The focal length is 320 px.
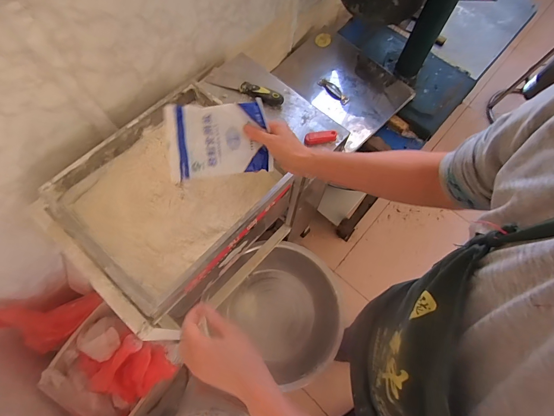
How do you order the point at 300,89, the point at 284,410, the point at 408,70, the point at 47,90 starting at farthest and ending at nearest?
the point at 300,89, the point at 408,70, the point at 47,90, the point at 284,410

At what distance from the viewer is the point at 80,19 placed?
51.5 centimetres

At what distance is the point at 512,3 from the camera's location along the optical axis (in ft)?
3.873

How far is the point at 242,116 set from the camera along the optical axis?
0.515m

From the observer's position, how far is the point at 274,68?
3.505ft

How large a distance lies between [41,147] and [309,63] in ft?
2.637

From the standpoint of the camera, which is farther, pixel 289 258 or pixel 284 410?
pixel 289 258

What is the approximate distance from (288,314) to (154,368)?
51.5cm

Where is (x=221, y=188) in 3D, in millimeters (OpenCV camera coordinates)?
(-128, -44, 725)

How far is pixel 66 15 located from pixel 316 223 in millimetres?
1036

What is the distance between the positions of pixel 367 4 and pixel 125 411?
1252mm

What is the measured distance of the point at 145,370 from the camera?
2.594 ft

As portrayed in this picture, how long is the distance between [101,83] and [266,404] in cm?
61.6

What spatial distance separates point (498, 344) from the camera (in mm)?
205

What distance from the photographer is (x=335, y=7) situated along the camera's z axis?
3.702 ft

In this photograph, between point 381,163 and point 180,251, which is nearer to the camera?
point 381,163

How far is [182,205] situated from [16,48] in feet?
1.187

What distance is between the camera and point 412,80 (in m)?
0.977

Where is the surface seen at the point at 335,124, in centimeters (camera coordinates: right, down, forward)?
(13.5, -19.3, 73.8)

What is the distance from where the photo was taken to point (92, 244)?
580mm

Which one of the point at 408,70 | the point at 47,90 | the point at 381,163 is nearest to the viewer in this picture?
the point at 381,163

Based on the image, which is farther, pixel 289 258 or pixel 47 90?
pixel 289 258

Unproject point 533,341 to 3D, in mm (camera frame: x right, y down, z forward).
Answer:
(151, 79, 187)
